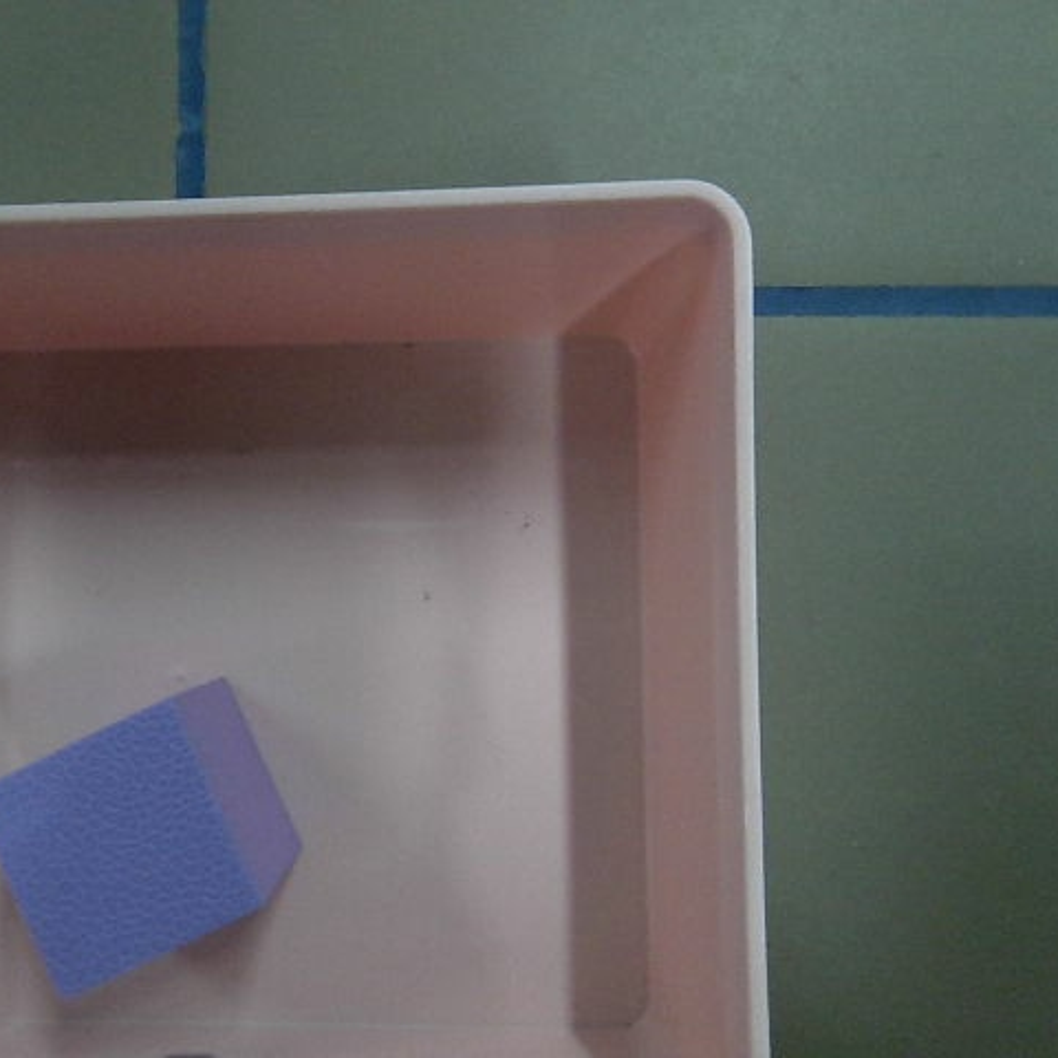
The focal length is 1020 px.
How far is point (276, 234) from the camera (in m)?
0.25
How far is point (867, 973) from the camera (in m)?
0.32
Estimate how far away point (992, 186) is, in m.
0.34
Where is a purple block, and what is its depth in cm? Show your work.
Location: (148, 836)
Opposite edges: (16, 897), (270, 778)
Size in the image = sqrt((270 - 16)^2 + (897 - 778)^2) = 280 px
Physical size ≈ 7.9 cm
Depth = focal length * physical size / size in the image = 1020 * 7.9 / 280 = 28.8 cm
